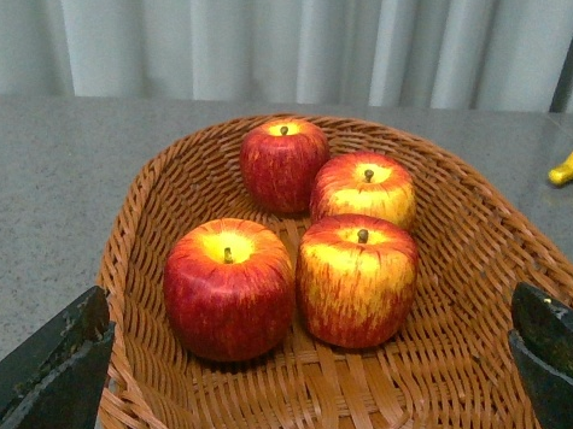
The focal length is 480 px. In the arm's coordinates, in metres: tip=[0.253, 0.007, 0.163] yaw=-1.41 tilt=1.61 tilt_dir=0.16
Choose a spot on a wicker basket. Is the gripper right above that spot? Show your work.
Wicker basket: pixel (433, 400)
Where the gripper would land: below the picture
Offset right in the picture ≈ 0.081 m
Offset up in the picture ≈ 0.083 m
Picture right, in the arm's axes = (cos(yaw), sin(yaw)) = (cos(-1.41), sin(-1.41)) = (0.160, -0.987)
Picture up, in the arm's axes = (-sin(yaw), cos(yaw)) = (0.987, 0.160)
Move = offset right · picture right + offset up · picture up = 0.081 · (0.160, -0.987) + 0.083 · (0.987, 0.160) = (0.095, -0.067) m
Goal = tip + move = (0.253, 0.007) + (0.095, -0.067) = (0.348, -0.060) m
Distance to move = √(0.095² + (-0.067)²) = 0.116 m
Lined up (within 0.02 m)? 0.116 ≥ 0.02, so no
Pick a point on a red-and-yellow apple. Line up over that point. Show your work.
Red-and-yellow apple: pixel (284, 152)
Where the gripper would land: below the picture
Offset right in the picture ≈ 0.011 m
Offset up in the picture ≈ 0.237 m
Picture right, in the arm's axes = (cos(yaw), sin(yaw)) = (cos(-1.41), sin(-1.41)) = (0.160, -0.987)
Picture up, in the arm's axes = (-sin(yaw), cos(yaw)) = (0.987, 0.160)
Move = offset right · picture right + offset up · picture up = 0.011 · (0.160, -0.987) + 0.237 · (0.987, 0.160) = (0.236, 0.027) m
Goal = tip + move = (0.253, 0.007) + (0.236, 0.027) = (0.489, 0.034) m
Distance to move = √(0.236² + 0.027²) = 0.238 m
Lined up before the move (within 0.02 m)? 0.238 ≥ 0.02, so no
